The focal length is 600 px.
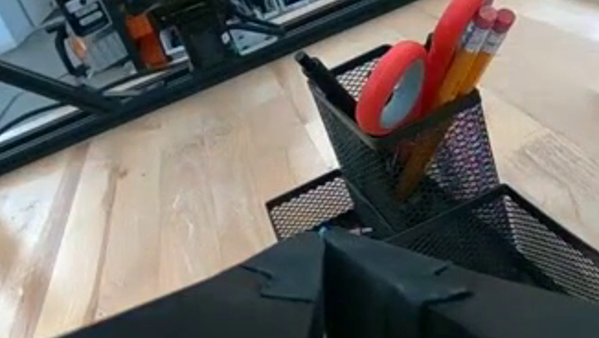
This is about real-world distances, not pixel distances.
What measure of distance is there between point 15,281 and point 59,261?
0.039 metres

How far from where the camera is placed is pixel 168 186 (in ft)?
1.731

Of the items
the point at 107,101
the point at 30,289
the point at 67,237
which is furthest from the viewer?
the point at 107,101

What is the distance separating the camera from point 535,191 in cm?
35.9

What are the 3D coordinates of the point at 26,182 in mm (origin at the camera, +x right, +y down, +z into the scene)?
(-310, 16, 652)

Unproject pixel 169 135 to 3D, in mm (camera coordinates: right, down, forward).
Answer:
(-140, -37, 628)

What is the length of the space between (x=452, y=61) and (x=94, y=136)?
0.563 m

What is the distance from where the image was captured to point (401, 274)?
7.5 cm

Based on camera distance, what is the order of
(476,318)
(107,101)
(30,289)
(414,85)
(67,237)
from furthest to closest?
(107,101) → (67,237) → (30,289) → (414,85) → (476,318)

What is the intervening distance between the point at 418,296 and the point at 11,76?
705mm

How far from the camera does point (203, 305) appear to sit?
61 millimetres

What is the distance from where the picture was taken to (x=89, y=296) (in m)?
0.420

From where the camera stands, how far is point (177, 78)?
2.417 ft

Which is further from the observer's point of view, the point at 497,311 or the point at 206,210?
the point at 206,210

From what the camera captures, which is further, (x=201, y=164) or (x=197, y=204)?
(x=201, y=164)

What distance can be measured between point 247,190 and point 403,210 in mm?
204

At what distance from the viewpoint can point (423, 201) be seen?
29.4 cm

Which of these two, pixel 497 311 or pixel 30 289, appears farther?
pixel 30 289

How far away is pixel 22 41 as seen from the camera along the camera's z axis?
4.245 metres

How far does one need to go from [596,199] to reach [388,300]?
0.306m

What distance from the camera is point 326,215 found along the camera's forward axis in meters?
0.380

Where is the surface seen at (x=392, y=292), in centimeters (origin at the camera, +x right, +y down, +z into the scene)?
(1.1, 1.4, 7.0)

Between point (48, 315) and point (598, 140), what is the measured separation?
38.7 cm
